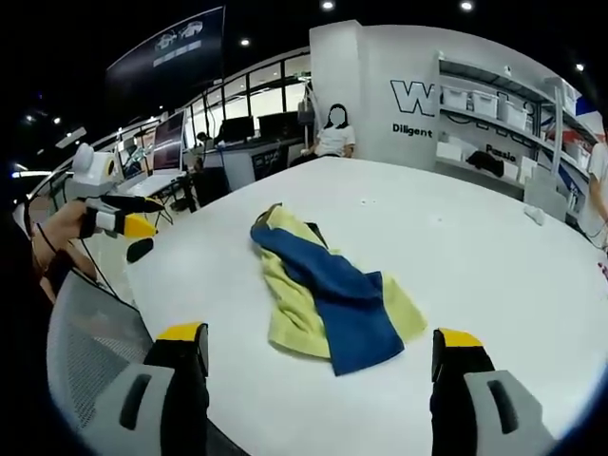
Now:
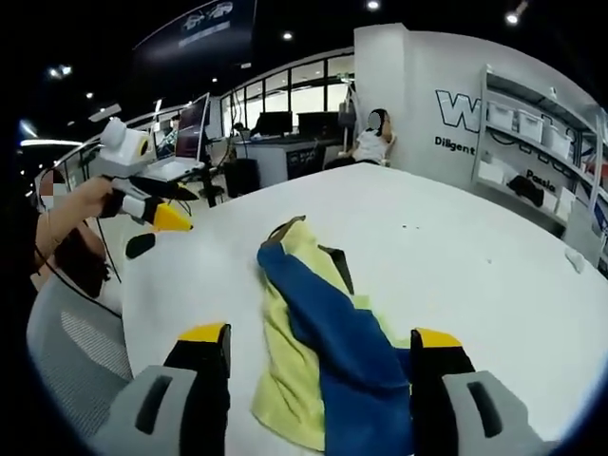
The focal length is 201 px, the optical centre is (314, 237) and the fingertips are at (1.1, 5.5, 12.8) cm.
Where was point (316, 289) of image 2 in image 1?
[301, 246]
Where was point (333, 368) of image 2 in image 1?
[324, 291]
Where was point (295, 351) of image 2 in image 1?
[294, 289]
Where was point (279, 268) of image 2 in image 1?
[270, 238]
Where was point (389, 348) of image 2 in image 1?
[361, 274]
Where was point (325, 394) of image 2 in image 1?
[321, 312]
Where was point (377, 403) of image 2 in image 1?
[362, 315]
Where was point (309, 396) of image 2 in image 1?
[310, 314]
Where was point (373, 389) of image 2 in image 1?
[355, 301]
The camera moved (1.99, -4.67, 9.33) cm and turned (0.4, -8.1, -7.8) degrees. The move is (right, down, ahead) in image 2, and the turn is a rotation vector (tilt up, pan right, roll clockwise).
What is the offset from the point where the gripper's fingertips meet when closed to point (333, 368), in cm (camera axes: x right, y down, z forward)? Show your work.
Same point in image 1: (324, 291)
Lens distortion: too large to triangulate
Depth ≈ 16.5 cm
Right of the camera ≈ 1.9 cm
Down from the camera ≈ 12.7 cm
From the fingertips = (right, down, depth) − fingertips = (1.9, 12.7, 16.5) − (1.1, 5.5, 12.8) = (0.8, 7.2, 3.7) cm
Would closing now pinch that exact spot? no
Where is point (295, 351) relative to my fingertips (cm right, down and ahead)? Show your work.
Same point in image 1: (294, 289)
Lens distortion: too large to triangulate
Depth ≈ 18.6 cm
Right of the camera ≈ -2.0 cm
Down from the camera ≈ 12.0 cm
From the fingertips = (right, down, depth) − fingertips = (-2.0, 12.0, 18.6) − (1.1, 5.5, 12.8) = (-3.1, 6.5, 5.8) cm
Would closing now pinch that exact spot? no
